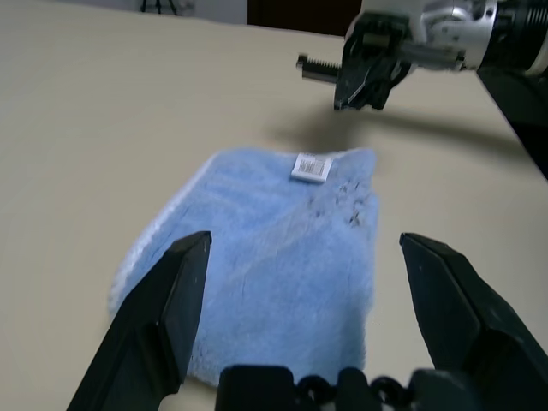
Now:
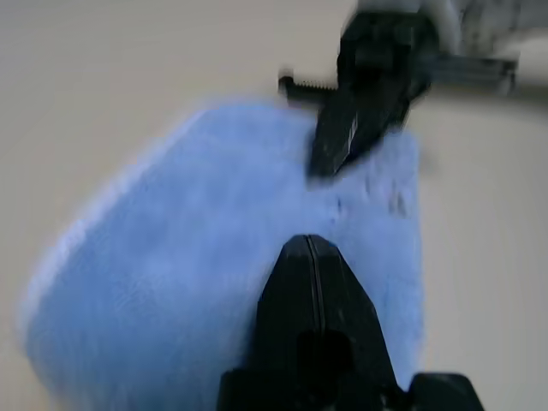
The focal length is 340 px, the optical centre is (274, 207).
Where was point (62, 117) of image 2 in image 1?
[109, 164]
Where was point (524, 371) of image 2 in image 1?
hidden
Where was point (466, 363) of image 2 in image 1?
[406, 347]
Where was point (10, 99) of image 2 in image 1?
[67, 148]
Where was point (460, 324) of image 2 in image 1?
[403, 322]
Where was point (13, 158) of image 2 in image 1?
[74, 194]
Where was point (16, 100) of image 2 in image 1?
[72, 149]
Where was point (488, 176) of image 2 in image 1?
[431, 221]
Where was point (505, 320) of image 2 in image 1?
hidden
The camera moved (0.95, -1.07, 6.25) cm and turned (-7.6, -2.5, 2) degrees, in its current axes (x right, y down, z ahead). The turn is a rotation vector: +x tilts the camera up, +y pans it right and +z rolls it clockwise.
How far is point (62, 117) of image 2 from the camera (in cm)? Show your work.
In image 1: (109, 164)
Lens distortion: small
With the camera's turn undone = (109, 164) rotated by (7.6, 2.5, -2) degrees = (121, 124)
Parallax in x = 121 - 62 = 59 px
Pixels from centre = 121 - 274 = -153 px
Depth = (focal length · move right - pixels from centre · move ahead) / parallax = (340 · 0.95 - (-153) · 6.25) / 59 = (323 - (-956.25)) / 59 = 1279.25 / 59 = 21.7 cm
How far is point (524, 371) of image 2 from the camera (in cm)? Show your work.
In image 1: hidden, so can't triangulate
Depth by eye ≈ 13.0 cm
